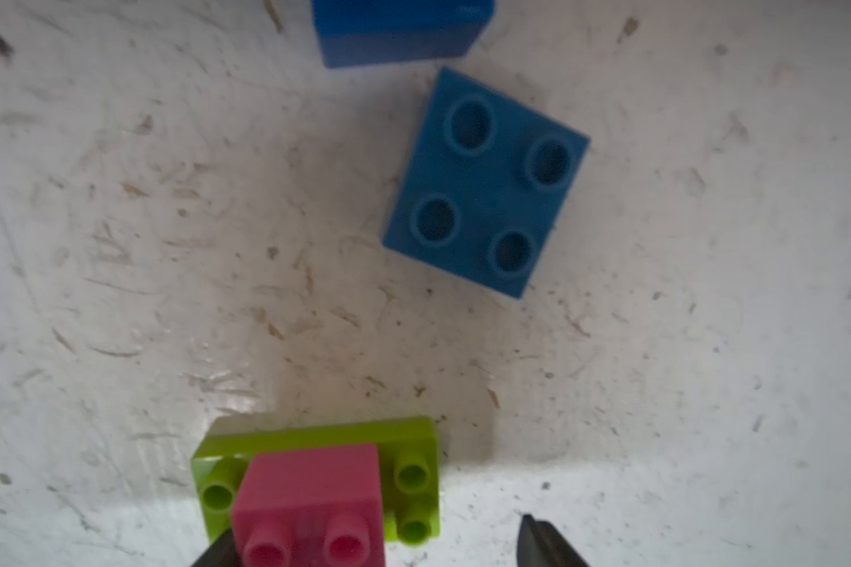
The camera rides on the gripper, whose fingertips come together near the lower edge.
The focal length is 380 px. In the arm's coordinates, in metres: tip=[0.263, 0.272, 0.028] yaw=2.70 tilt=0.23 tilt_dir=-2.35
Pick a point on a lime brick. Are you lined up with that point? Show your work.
Lime brick: at (413, 441)
Going straight down, the gripper lands at: (384, 550)
Offset right in the picture ≈ 0.008 m
Offset up in the picture ≈ 0.023 m
Picture right, in the arm's axes = (cos(yaw), sin(yaw)) = (cos(2.70), sin(2.70)) = (-0.904, 0.427)
Picture up, in the arm's axes = (-sin(yaw), cos(yaw)) = (-0.427, -0.904)
Move = offset right * picture right + offset up * picture up = 0.008 * (-0.904, 0.427) + 0.023 * (-0.427, -0.904) = (-0.017, -0.017) m
Goal = tip + move = (0.263, 0.272) + (-0.017, -0.017) = (0.246, 0.255) m
Distance to move = sqrt((-0.017)^2 + (-0.017)^2) = 0.024 m
Lined up (within 0.02 m)? 0.024 >= 0.02, so no
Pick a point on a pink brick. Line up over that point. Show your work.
Pink brick: at (311, 507)
Going straight down, the gripper lands at: (384, 550)
Offset right in the picture ≈ -0.016 m
Offset up in the picture ≈ 0.020 m
Picture right, in the arm's axes = (cos(yaw), sin(yaw)) = (cos(2.70), sin(2.70)) = (-0.904, 0.427)
Picture up, in the arm's axes = (-sin(yaw), cos(yaw)) = (-0.427, -0.904)
Move = offset right * picture right + offset up * picture up = -0.016 * (-0.904, 0.427) + 0.020 * (-0.427, -0.904) = (0.006, -0.025) m
Goal = tip + move = (0.263, 0.272) + (0.006, -0.025) = (0.269, 0.247) m
Distance to move = sqrt(0.006^2 + (-0.025)^2) = 0.026 m
Lined up before moving (within 0.02 m)? 0.026 >= 0.02, so no
